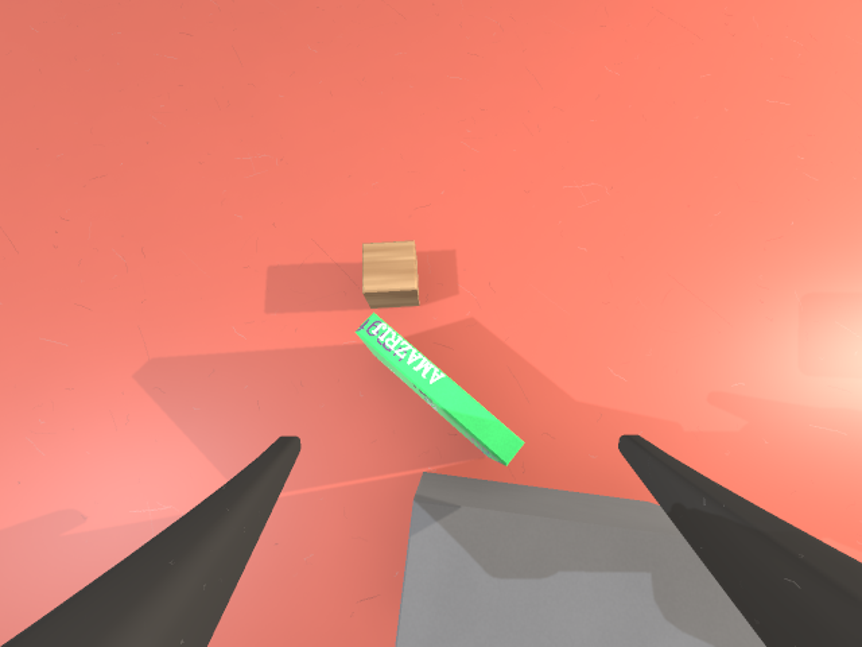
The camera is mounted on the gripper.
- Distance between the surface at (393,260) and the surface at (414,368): 6.2 centimetres
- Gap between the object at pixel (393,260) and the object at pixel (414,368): 1.8 centimetres
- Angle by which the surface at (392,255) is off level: 0°
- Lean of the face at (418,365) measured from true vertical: 89°
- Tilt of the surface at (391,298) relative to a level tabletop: 90°
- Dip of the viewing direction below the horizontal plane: 74°
